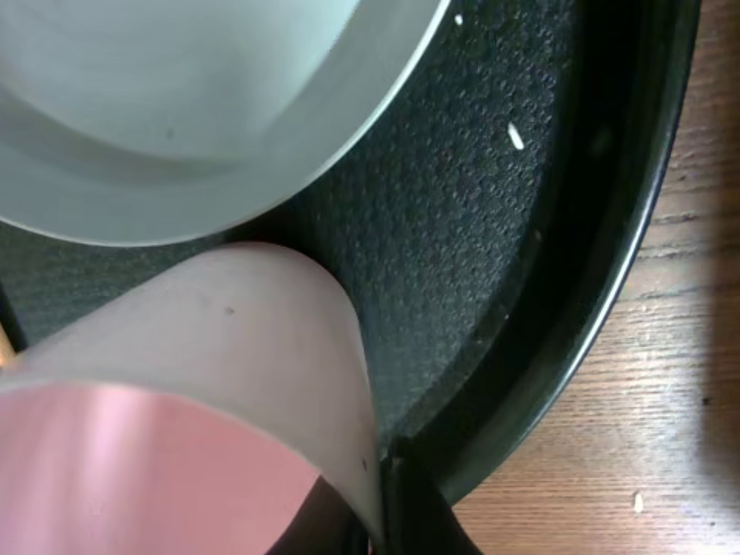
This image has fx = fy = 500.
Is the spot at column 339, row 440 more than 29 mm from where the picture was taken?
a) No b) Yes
b)
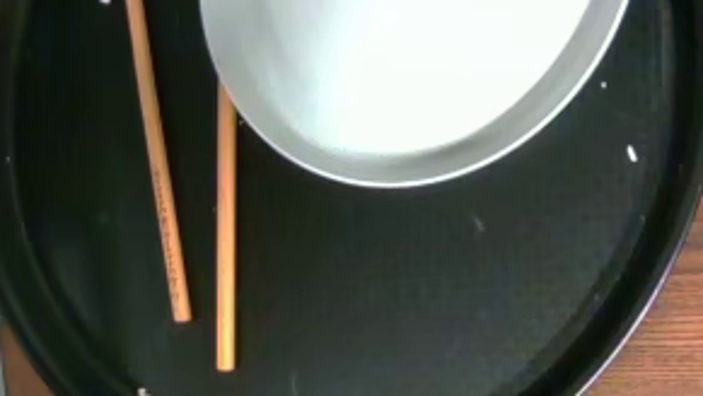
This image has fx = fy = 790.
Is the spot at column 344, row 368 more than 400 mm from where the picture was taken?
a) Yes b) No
b)
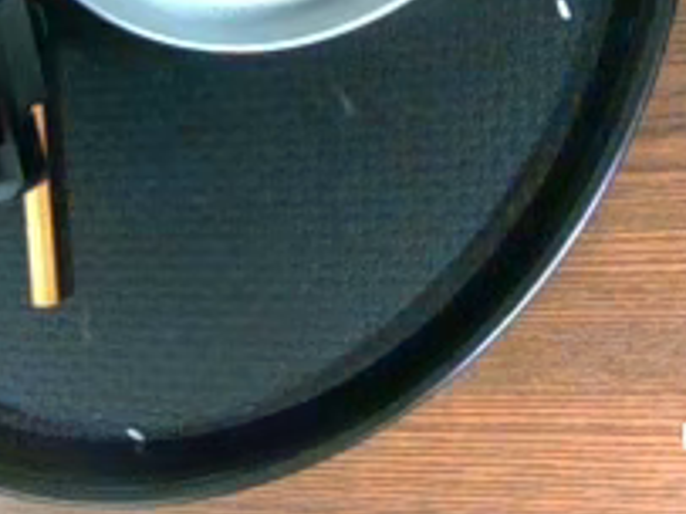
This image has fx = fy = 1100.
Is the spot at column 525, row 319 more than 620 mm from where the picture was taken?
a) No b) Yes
a)
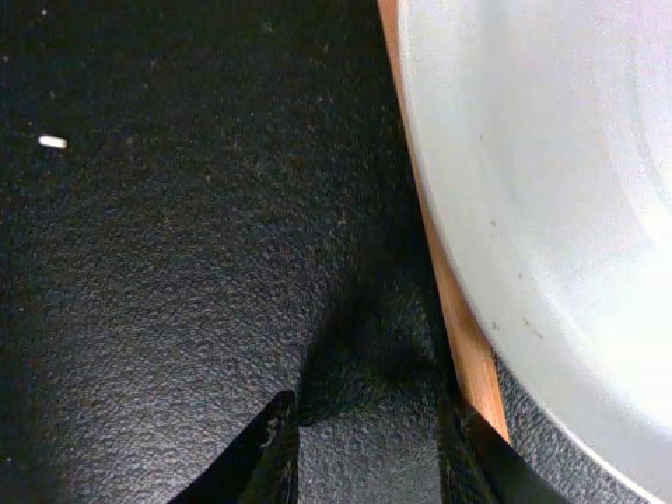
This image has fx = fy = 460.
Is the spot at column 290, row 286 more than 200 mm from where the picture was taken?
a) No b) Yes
a)
